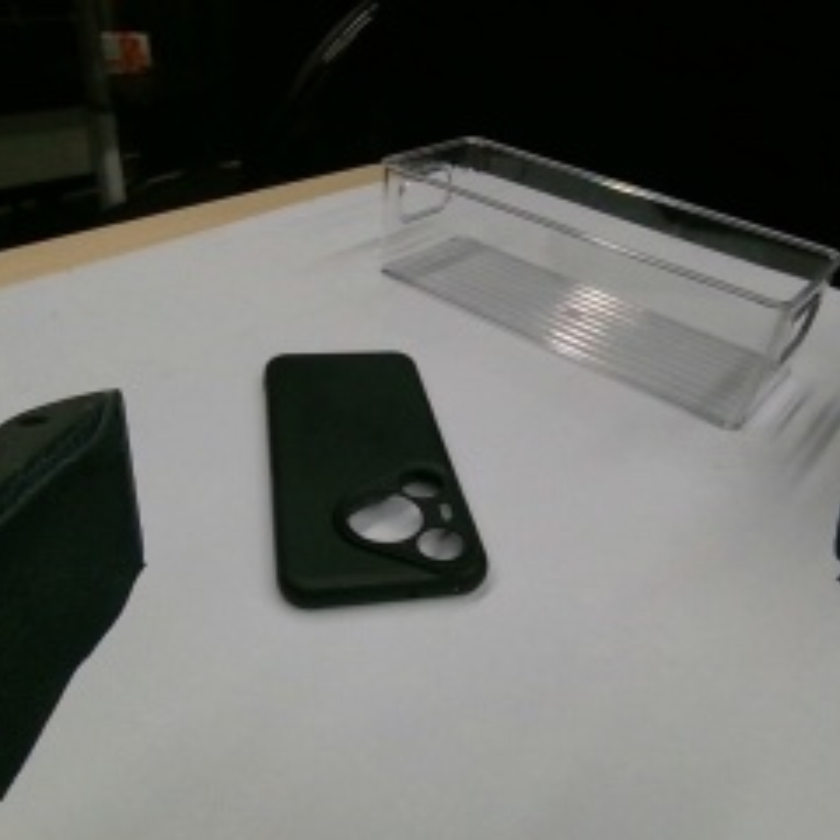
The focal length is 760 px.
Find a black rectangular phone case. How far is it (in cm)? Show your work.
Location: (376, 530)
Edge pixels: (274, 483), (452, 469)
Size in the image = √((452 − 274)² + (483 − 469)²) = 179 px
Actual size ≈ 7.4 cm
Depth = focal length × actual size / size in the image = 760 × 7.4 / 179 = 31.4 cm
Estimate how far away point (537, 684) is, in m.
0.25
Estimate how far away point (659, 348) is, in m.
0.40
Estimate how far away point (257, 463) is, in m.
0.33
